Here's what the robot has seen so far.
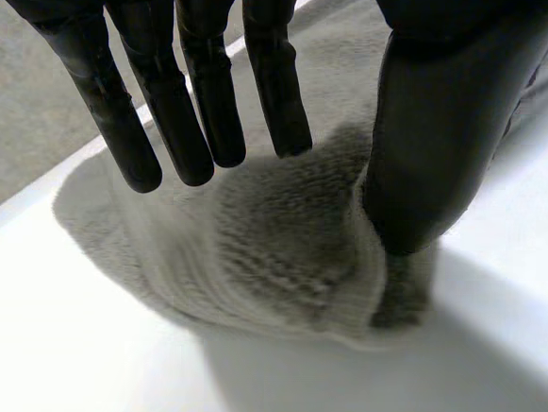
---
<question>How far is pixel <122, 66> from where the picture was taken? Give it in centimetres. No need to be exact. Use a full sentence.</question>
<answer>The camera sees pixel <122, 66> at a depth of 59cm.</answer>
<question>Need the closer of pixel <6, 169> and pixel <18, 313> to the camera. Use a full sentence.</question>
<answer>For pixel <6, 169> versus pixel <18, 313>, closer to the camera is pixel <18, 313>.</answer>
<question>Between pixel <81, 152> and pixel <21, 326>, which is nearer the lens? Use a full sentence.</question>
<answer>The nearer to the camera, of pixel <21, 326> and pixel <81, 152>, is pixel <21, 326>.</answer>
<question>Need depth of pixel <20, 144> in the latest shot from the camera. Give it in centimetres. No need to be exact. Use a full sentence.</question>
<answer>Measured from the camera, pixel <20, 144> in the latest shot is 56cm away.</answer>
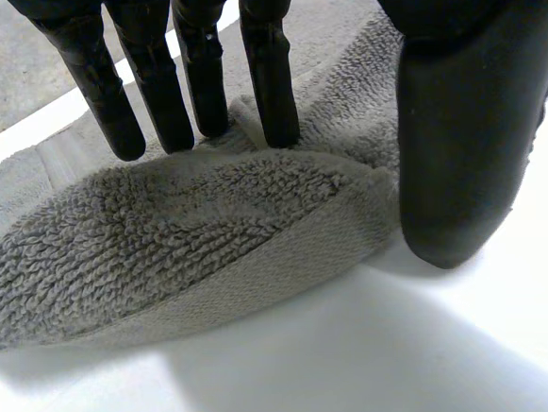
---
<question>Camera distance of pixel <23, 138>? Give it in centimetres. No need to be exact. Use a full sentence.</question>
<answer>Pixel <23, 138> has a depth from the camera of 48cm.</answer>
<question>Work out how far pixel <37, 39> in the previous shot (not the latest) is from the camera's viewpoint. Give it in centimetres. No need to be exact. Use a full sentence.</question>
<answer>From where the picture was taken, pixel <37, 39> in the previous shot (not the latest) is about 53cm away.</answer>
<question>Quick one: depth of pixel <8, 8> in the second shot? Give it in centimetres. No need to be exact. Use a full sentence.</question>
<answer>The z-distance from the camera to pixel <8, 8> in the second shot is 48cm.</answer>
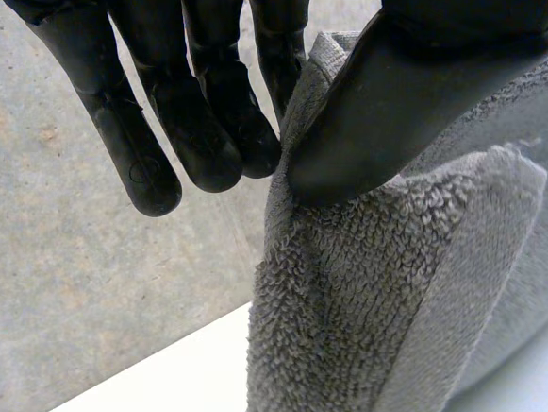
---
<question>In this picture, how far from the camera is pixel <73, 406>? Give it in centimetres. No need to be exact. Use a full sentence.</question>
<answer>The scene depth at pixel <73, 406> is 56cm.</answer>
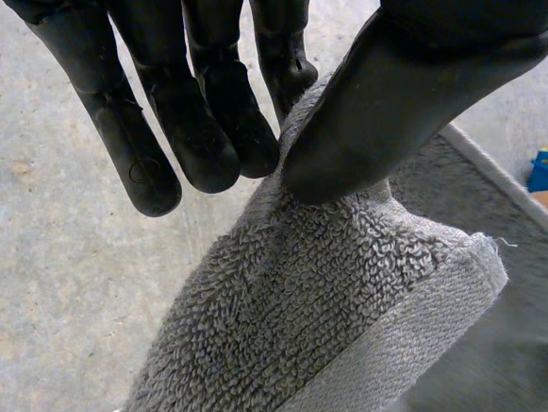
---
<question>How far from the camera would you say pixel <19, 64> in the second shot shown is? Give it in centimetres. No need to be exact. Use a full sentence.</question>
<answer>From the lens, pixel <19, 64> in the second shot shown is about 51cm away.</answer>
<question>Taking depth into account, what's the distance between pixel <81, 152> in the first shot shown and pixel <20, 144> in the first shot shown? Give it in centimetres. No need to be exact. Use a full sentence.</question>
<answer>The distance from pixel <81, 152> in the first shot shown to pixel <20, 144> in the first shot shown is 9cm.</answer>
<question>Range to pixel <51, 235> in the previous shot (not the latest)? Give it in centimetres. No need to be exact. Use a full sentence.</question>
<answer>Pixel <51, 235> in the previous shot (not the latest) is at a depth of 58cm.</answer>
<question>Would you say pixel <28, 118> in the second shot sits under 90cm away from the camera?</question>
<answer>Yes</answer>
